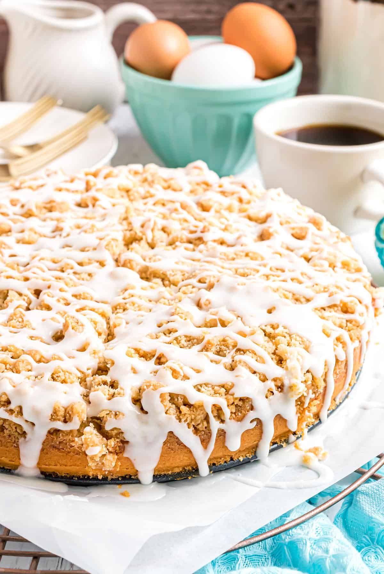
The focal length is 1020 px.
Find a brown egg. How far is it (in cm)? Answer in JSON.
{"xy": [156, 48], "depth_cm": 66.9}
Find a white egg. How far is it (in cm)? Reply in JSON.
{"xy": [215, 67], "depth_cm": 65.5}
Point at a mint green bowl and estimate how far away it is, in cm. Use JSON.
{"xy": [203, 117], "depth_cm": 66.4}
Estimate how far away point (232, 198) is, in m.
0.566
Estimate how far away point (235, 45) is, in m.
0.677
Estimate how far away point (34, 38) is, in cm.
72.0
